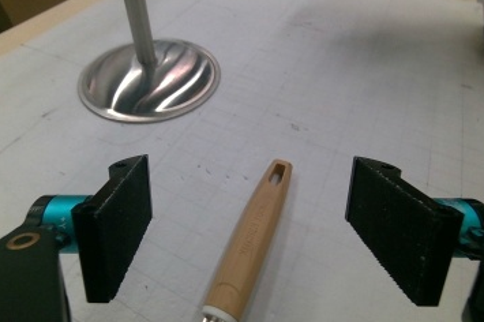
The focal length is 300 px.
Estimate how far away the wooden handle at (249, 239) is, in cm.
18.0
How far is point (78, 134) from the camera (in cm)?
25.8
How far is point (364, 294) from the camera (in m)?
0.173
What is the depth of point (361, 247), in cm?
19.2
